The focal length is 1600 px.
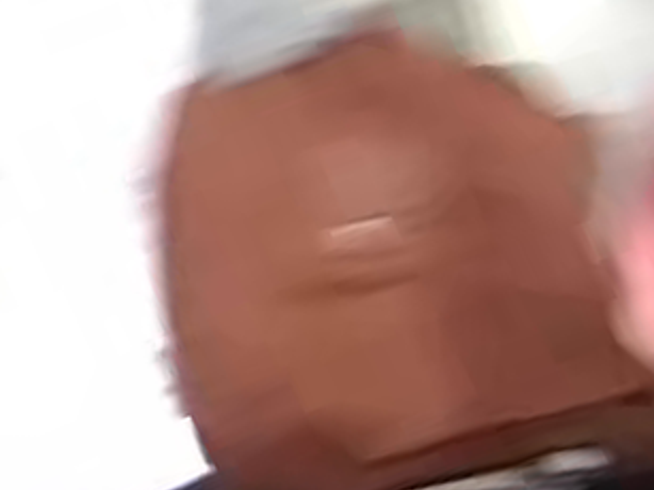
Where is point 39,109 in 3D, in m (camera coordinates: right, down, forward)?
(-0.134, -0.063, 0.738)

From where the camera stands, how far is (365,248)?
17.55 inches

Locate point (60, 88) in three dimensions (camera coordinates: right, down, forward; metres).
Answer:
(-0.124, -0.073, 0.736)

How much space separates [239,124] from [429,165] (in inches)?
2.25

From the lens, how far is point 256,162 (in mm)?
460

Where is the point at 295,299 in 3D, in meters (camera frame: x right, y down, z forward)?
(-0.009, 0.015, 0.448)

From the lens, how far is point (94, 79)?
739mm

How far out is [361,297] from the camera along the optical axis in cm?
44.5

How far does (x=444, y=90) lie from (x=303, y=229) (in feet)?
0.215

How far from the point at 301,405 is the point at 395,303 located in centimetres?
3.9

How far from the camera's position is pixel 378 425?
44.4 cm

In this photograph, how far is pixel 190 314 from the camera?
1.491ft

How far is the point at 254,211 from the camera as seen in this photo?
0.453 metres

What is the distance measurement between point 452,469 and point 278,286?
6.9cm

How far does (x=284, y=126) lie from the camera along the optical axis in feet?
1.539

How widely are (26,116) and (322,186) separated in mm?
322

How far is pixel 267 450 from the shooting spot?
452mm
